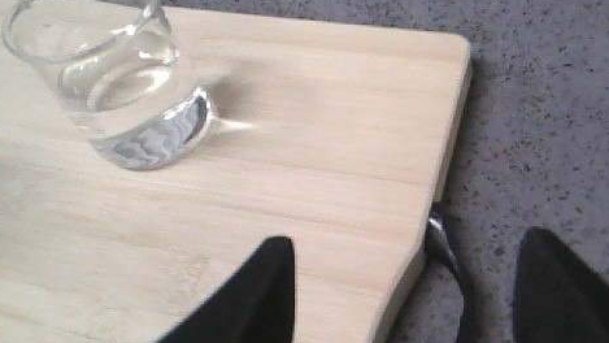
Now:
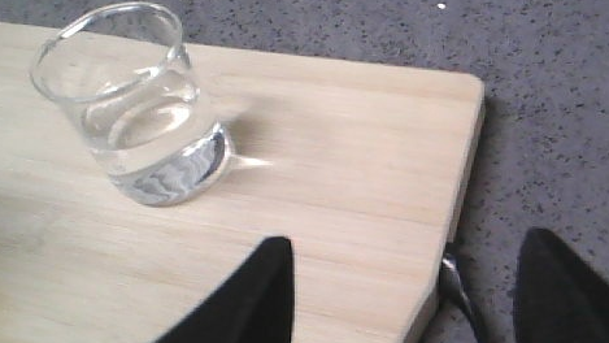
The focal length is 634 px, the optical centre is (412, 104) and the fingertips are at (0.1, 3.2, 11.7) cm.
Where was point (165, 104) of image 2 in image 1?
[144, 67]
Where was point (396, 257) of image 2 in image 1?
[382, 217]
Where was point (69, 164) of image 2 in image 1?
[48, 129]
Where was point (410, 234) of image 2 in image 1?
[396, 194]
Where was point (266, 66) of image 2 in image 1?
[249, 29]
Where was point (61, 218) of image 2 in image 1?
[41, 184]
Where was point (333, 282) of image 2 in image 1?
[318, 243]
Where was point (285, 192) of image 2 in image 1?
[268, 155]
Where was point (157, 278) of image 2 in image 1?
[140, 242]
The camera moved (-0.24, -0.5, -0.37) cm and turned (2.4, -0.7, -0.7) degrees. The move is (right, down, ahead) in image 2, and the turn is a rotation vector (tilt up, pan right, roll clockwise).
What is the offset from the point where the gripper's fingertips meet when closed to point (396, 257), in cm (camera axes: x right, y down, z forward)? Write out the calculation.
Match in image 1: (382, 217)
Lens distortion: small
Corrected for the turn = (382, 217) rotated by (-2.4, 0.7, 0.7) degrees = (388, 244)
Shift in y = 244 - 257 = -13 px
Pixels from centre = 244 - 104 = 140 px
Depth = (focal length × move down - pixels from centre × move ahead) / shift = (634 × (-0.5) - 140 × (-0.37)) / (-13) = (-317 - (-51.8)) / (-13) = -265.2 / (-13) = 20.4 cm
Right of the camera = (x - centre x) × depth / focal length = (396 - 412) × 20.4 / 634 = -0.5 cm
Down from the camera = (y - centre y) × depth / focal length = (257 - 104) × 20.4 / 634 = 4.9 cm
Offset = (right, down, depth) - fingertips = (-0.5, 4.9, 20.4) - (0.1, 3.2, 11.7) = (-0.6, 1.7, 8.7) cm
Is that point where the fingertips would close? no
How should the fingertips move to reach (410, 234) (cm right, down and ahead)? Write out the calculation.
Match in image 1: (396, 194)
Lens distortion: small
Corrected for the turn = (396, 194) rotated by (-2.4, 0.7, 0.7) degrees = (402, 221)
Shift in y = 221 - 234 = -13 px
Pixels from centre = 221 - 104 = 117 px
Depth = (focal length × move down - pixels from centre × move ahead) / shift = (634 × (-0.5) - 117 × (-0.37)) / (-13) = (-317 - (-43.29)) / (-13) = -273.71 / (-13) = 21.1 cm
Right of the camera = (x - centre x) × depth / focal length = (410 - 412) × 21.1 / 634 = -0.1 cm
Down from the camera = (y - centre y) × depth / focal length = (234 - 104) × 21.1 / 634 = 4.3 cm
Offset = (right, down, depth) - fingertips = (-0.1, 4.3, 21.1) - (0.1, 3.2, 11.7) = (-0.2, 1.1, 9.4) cm
Is that point where the fingertips would close? no
